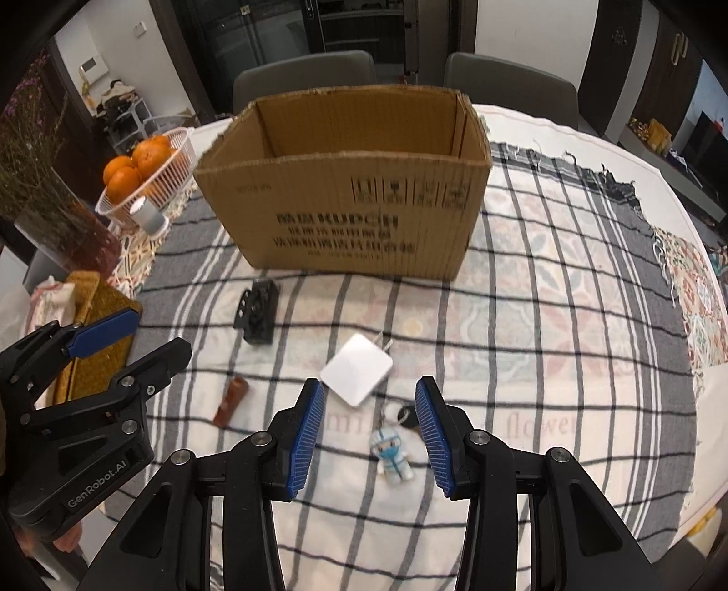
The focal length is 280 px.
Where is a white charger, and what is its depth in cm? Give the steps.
Location: (360, 366)
Edge pixels: (336, 393), (377, 346)
Apparent size = sqrt((377 - 336)^2 + (393 - 346)^2) = 62 px
Actual size: about 5.4 cm
Distance from the camera = focal length * actual size / apparent size = 280 * 5.4 / 62 = 24.4 cm
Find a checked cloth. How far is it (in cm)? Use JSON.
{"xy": [554, 337], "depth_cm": 25.0}
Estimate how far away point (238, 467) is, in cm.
6.2
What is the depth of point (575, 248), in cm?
29.2
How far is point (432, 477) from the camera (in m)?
0.211
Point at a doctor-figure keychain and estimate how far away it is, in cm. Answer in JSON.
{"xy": [385, 442], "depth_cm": 20.6}
